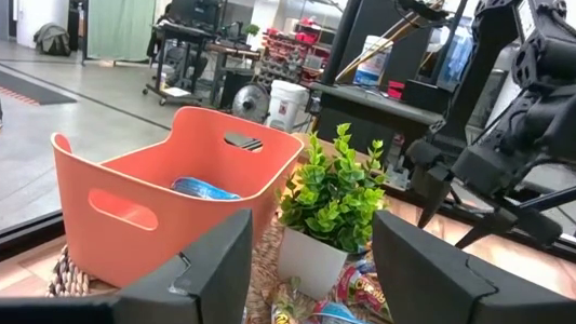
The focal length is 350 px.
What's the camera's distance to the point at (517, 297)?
5.7cm
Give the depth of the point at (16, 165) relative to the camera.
172.8cm
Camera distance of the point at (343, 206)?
30.8cm
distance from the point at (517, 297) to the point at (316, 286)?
29.1cm
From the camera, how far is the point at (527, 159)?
36.1cm
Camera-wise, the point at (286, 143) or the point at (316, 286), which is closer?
The point at (316, 286)
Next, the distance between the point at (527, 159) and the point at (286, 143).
27.5cm
